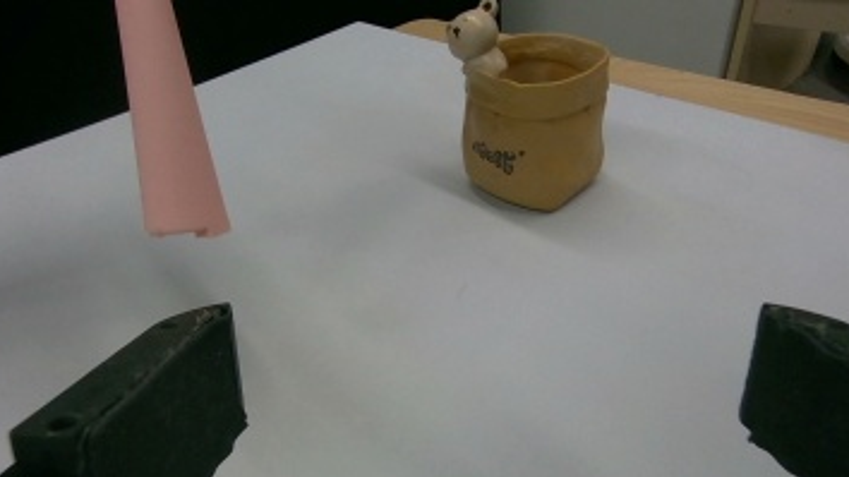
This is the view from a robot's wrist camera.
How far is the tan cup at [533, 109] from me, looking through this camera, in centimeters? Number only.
26
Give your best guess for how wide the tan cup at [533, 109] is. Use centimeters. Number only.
7
